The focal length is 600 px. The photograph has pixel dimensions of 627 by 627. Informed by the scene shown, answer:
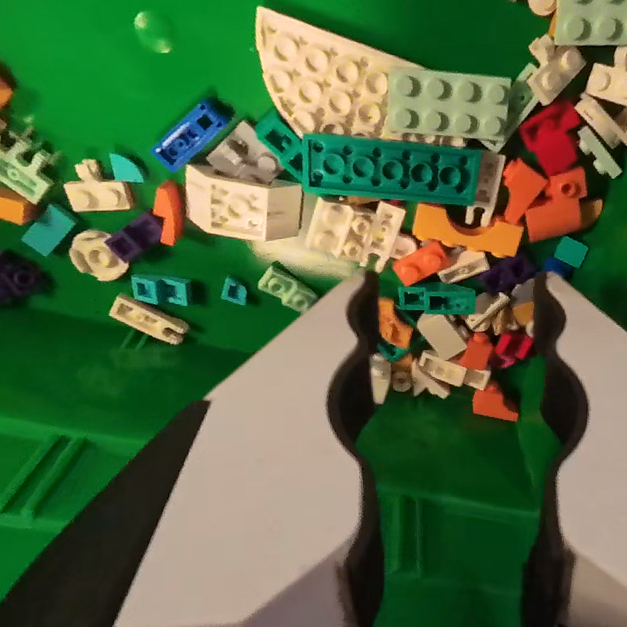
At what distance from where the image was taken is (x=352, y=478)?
0.080 metres

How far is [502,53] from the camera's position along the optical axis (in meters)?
0.157

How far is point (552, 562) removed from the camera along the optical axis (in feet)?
0.227

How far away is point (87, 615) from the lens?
0.071 metres

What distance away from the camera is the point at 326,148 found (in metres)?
0.169

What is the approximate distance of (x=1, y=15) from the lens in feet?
0.584

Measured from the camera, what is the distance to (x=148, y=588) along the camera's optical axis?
7.2cm

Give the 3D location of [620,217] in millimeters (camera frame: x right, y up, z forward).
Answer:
(88, 28, 155)

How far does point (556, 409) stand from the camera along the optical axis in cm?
9.9

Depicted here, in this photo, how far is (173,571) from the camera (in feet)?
0.241

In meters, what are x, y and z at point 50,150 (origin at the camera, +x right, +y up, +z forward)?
(-0.068, 0.045, 0.193)
